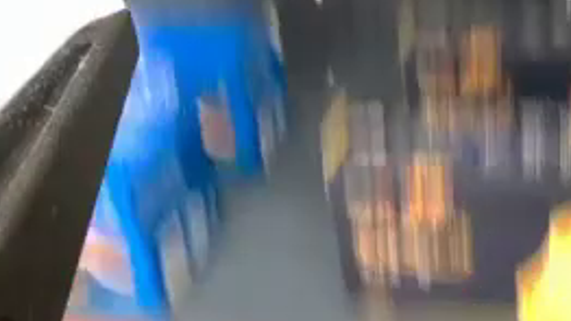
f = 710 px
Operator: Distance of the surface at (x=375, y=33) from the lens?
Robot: 21.0 in
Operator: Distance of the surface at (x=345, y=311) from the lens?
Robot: 14.8 in
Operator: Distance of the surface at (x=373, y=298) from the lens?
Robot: 14.8 in
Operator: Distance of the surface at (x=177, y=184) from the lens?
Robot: 16.2 in
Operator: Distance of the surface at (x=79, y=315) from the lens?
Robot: 16.3 in
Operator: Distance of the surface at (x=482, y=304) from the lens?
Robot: 13.7 in
